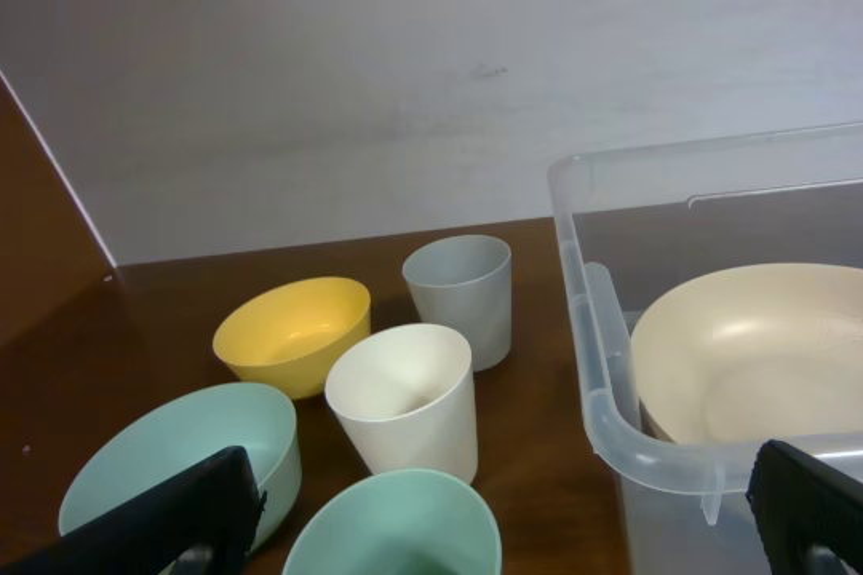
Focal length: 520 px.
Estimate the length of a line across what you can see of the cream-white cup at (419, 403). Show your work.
Physical size ≈ 7.2 cm
Edge pixels: (328, 403), (473, 403)
Size in the image = 473 - 328 = 145 px
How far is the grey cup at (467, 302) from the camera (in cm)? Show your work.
Physical size ≈ 6.7 cm
Edge pixels: (414, 302), (510, 302)
Size in the image = 510 - 414 = 96 px
Depth = focal length · physical size / size in the image = 520 · 6.7 / 96 = 36.3 cm
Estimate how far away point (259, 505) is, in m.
0.098
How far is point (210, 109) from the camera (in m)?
0.569
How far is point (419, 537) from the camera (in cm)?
21.7
